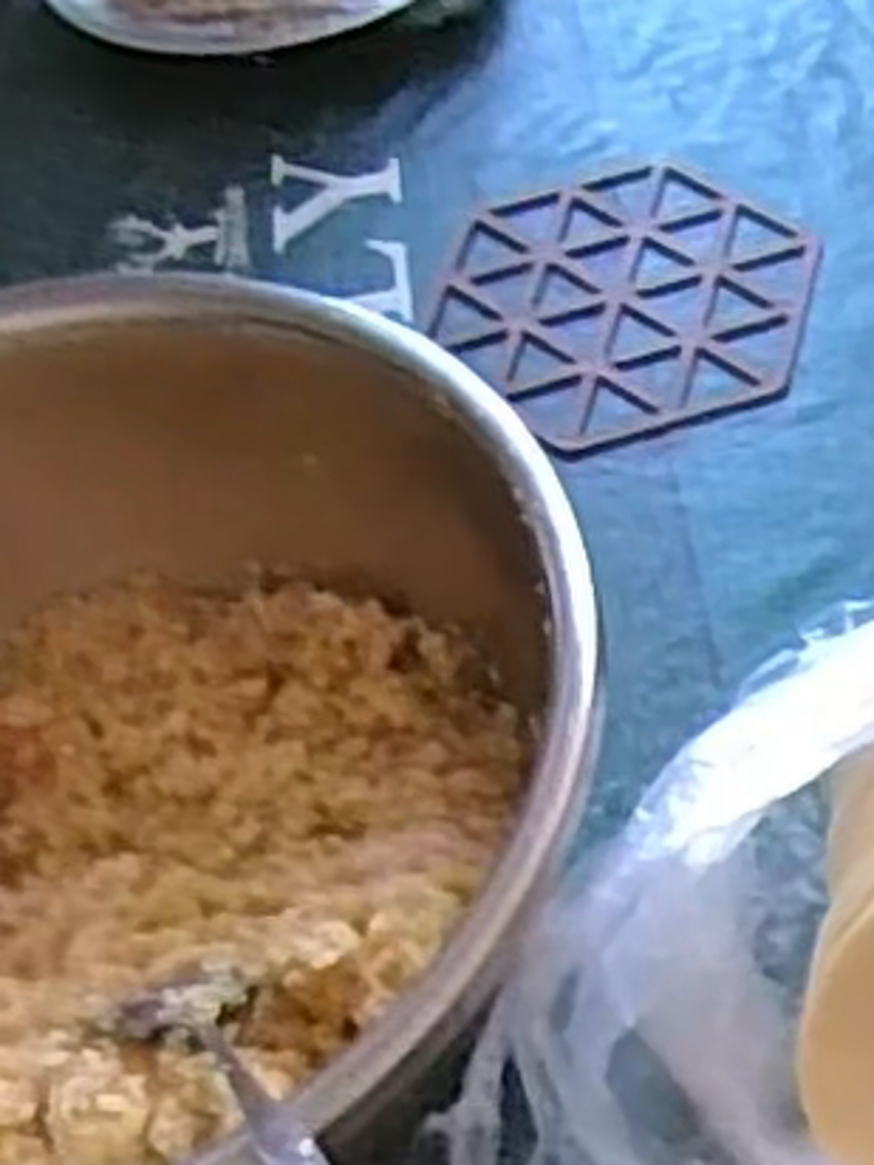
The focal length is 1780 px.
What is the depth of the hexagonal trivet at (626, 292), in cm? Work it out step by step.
Edge pixels: (431, 310), (811, 310)
Actual size ≈ 12.7 cm
Size in the image = 811 - 431 = 380 px
Depth = focal length * actual size / size in the image = 1780 * 12.7 / 380 = 59.5 cm
